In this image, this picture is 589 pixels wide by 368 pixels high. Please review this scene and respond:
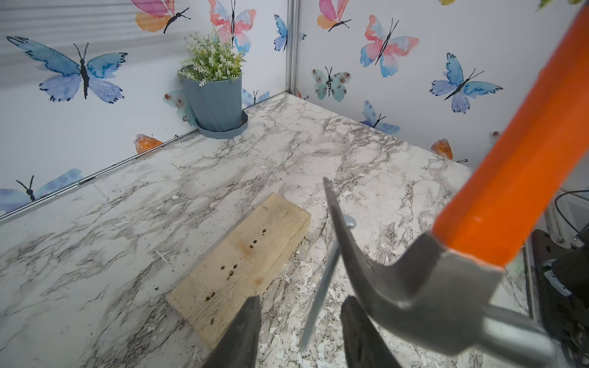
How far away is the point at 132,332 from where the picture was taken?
24.5cm

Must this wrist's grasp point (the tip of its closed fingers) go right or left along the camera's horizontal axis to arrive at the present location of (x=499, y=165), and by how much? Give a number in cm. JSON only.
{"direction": "right", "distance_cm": 5.5}

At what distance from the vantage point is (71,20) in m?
0.33

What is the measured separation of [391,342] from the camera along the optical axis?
259 mm

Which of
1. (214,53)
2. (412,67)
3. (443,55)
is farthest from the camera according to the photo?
(412,67)

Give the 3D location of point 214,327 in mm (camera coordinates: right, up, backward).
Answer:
(-89, -140, -221)

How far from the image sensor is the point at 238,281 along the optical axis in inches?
10.04

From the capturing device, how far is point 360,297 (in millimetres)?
74

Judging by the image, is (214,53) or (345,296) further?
(214,53)

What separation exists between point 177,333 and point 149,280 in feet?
0.27

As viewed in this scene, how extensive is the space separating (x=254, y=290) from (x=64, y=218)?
34.8 centimetres

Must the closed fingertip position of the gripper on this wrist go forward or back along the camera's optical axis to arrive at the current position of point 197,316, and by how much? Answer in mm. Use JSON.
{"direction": "forward", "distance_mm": 132}

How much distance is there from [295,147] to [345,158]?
0.409 ft

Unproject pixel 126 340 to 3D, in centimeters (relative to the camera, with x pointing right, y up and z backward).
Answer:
(-19.9, -16.6, -23.9)

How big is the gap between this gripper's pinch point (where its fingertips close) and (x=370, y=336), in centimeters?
3.6

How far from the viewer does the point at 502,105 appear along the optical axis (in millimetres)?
482

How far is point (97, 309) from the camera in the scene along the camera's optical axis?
257 mm

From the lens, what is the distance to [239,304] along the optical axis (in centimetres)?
23.8

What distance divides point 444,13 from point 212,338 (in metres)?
0.71

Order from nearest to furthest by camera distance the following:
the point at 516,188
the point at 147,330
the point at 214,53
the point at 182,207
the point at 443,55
1. the point at 516,188
2. the point at 147,330
3. the point at 182,207
4. the point at 214,53
5. the point at 443,55

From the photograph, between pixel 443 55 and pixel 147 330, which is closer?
pixel 147 330

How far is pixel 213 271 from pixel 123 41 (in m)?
0.44

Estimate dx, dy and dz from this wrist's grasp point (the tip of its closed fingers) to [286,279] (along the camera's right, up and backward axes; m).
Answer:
(-0.016, -0.075, -0.207)

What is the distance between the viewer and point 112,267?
0.956 ft

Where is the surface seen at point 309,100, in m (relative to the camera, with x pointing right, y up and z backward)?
(0.046, 0.305, -0.775)

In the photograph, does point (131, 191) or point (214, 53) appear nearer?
point (131, 191)

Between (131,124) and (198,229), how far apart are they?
30.3cm
